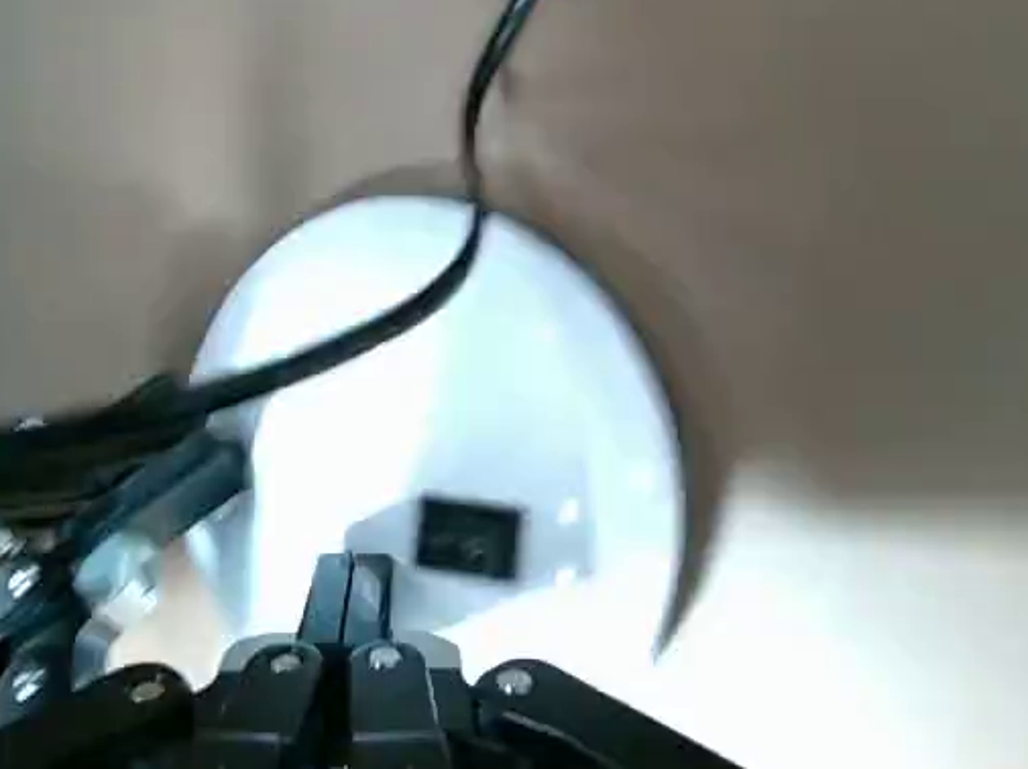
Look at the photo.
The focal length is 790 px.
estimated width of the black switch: 23 mm
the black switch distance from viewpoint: 179 mm
